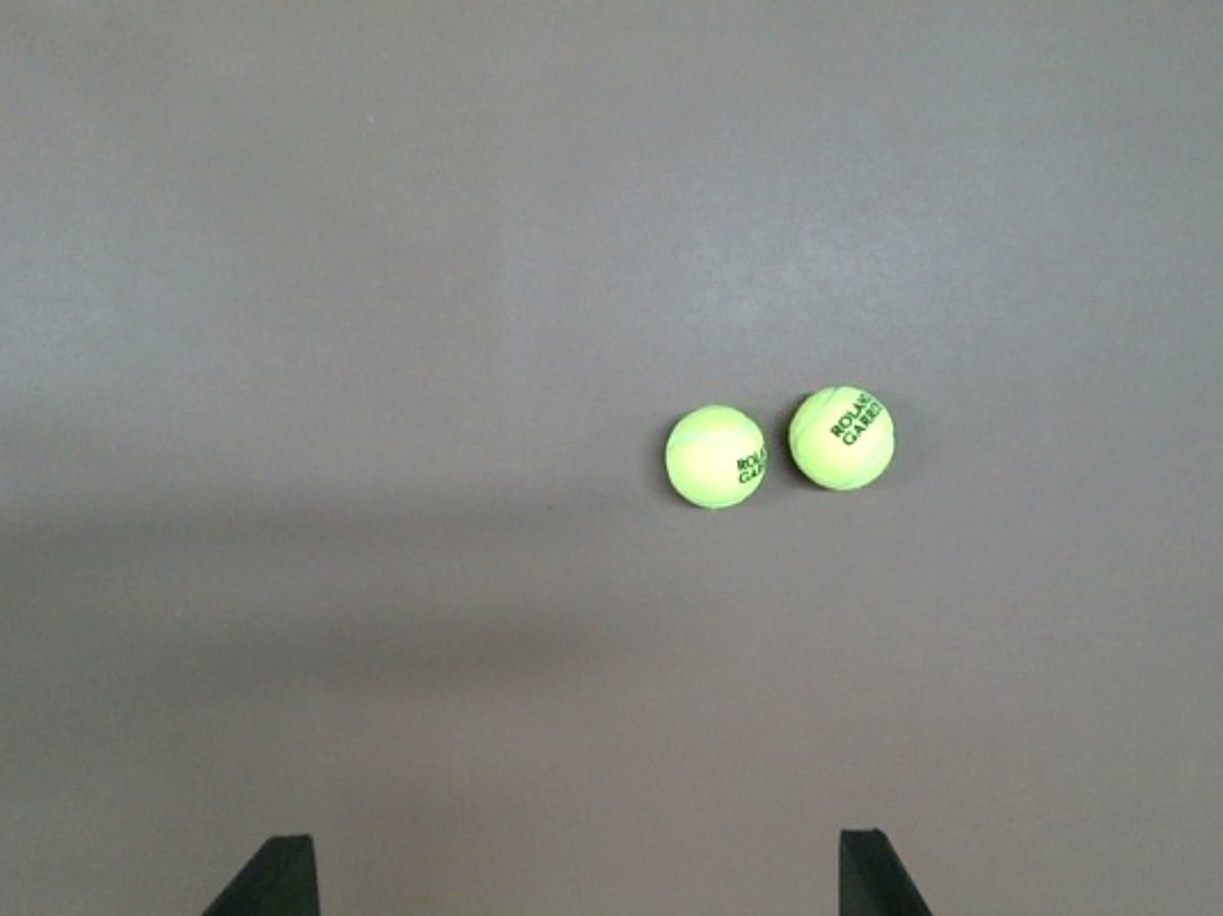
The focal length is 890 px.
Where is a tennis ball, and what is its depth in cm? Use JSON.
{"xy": [715, 454], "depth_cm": 57.2}
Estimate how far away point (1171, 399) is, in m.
0.619
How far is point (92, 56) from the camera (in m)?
0.589
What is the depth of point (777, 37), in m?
0.580
